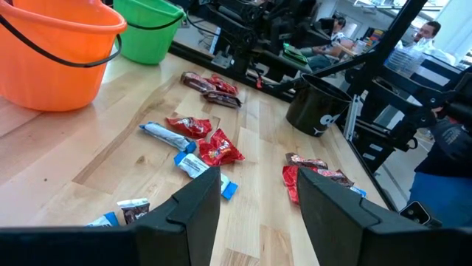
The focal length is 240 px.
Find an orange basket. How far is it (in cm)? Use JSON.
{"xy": [57, 32], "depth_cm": 24.2}
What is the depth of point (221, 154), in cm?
36.4
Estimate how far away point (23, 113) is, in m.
0.301
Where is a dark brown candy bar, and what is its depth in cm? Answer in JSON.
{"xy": [217, 97], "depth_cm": 53.6}
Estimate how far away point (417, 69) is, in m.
2.200
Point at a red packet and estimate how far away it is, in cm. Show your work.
Location: (192, 126)
Endpoints: (173, 127), (212, 127)
Size in pixels = 212 - 173 = 39 px
Actual size ≈ 6.9 cm
Distance from the camera = focal length * actual size / size in pixels = 240 * 6.9 / 39 = 42.5 cm
